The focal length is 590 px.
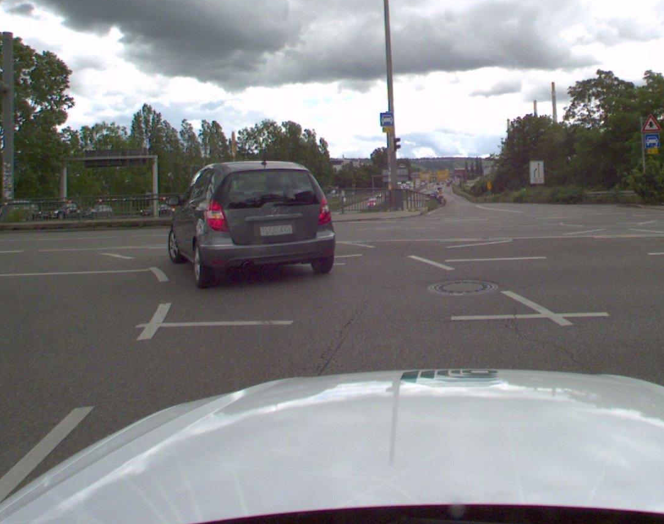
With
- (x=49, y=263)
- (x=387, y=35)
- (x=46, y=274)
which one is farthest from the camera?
(x=387, y=35)

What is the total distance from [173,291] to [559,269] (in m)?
4.87

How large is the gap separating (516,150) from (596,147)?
1496 inches

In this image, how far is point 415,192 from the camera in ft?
114

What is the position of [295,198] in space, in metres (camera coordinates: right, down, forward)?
(-0.40, -0.80, 7.58)

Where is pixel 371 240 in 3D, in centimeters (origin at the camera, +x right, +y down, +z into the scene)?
(87, -44, 1208)

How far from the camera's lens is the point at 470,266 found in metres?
8.13

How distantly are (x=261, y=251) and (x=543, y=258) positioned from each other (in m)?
3.95

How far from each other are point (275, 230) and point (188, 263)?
122 inches

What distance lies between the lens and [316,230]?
763 cm

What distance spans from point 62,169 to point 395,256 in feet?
220

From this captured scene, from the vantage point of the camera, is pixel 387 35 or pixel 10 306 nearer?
pixel 10 306

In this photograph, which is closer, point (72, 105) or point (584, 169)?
point (584, 169)

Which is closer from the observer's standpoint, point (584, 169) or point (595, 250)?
point (595, 250)

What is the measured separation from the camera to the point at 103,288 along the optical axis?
8547 mm

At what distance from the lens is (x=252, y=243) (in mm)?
7397

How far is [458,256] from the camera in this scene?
29.5ft

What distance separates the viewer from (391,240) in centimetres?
1188

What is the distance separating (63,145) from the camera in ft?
265

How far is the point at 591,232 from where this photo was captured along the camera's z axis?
1169cm

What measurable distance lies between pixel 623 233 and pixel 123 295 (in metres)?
8.76

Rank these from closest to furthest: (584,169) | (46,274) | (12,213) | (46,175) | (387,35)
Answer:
(46,274)
(12,213)
(387,35)
(584,169)
(46,175)

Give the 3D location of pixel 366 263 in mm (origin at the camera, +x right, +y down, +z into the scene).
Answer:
(585, 12, 8921)
